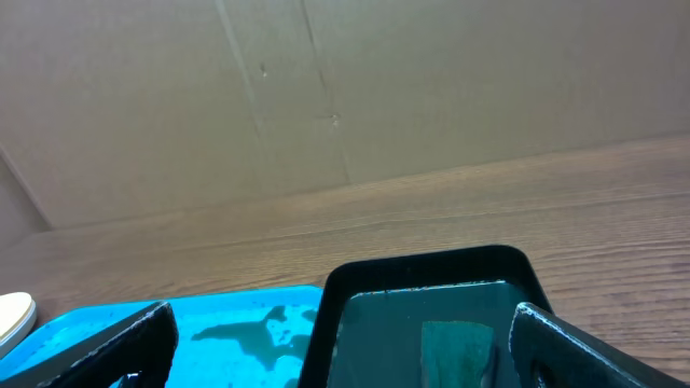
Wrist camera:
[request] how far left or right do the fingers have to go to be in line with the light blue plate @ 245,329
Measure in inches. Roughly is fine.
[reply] That's 4 in to the left.
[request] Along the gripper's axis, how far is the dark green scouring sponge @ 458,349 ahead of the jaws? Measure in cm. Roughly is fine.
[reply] Around 11 cm to go.
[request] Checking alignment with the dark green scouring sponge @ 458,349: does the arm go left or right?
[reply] right
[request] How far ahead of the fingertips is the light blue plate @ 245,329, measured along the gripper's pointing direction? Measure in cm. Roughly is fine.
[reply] Estimated 21 cm.
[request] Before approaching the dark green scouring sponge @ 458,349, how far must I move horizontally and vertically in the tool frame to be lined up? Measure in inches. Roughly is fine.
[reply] Move the gripper 3 in to the right and 5 in down.
